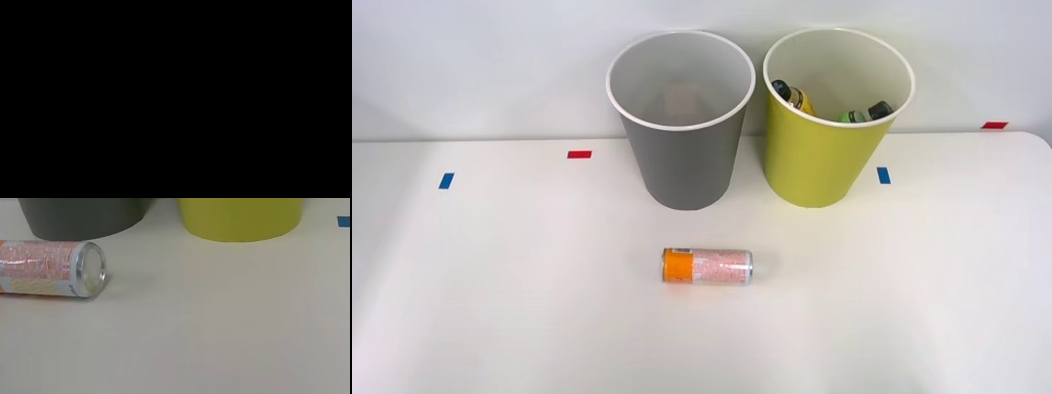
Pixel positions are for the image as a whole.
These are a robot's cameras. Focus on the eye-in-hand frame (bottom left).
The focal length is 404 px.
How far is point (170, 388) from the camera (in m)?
0.279
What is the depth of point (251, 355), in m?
0.305
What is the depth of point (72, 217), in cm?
49.4
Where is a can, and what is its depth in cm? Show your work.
Pixel: (41, 268)
Edge pixels: (41, 296), (42, 241)
Size in the image = √((42 - 41)² + (296 - 241)²) = 55 px
Real size ≈ 5.2 cm
Distance from the camera = focal length × real size / size in the image = 404 × 5.2 / 55 = 38.2 cm
